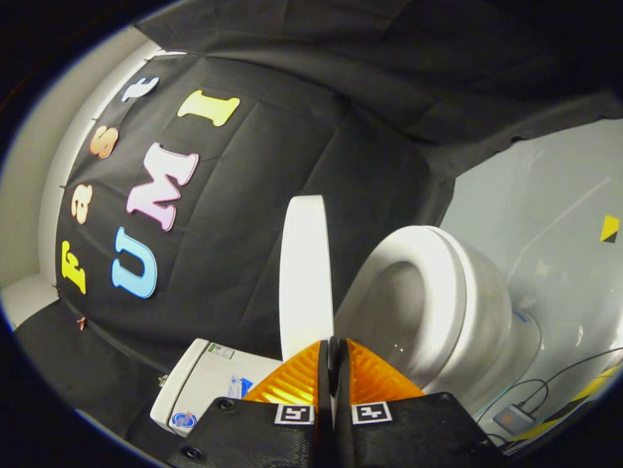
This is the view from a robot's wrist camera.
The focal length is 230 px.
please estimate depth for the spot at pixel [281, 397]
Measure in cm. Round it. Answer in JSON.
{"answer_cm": 8}
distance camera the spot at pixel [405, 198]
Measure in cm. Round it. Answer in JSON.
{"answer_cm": 84}
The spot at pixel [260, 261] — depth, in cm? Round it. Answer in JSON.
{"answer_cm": 79}
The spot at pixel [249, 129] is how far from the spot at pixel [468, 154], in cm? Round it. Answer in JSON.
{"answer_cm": 83}
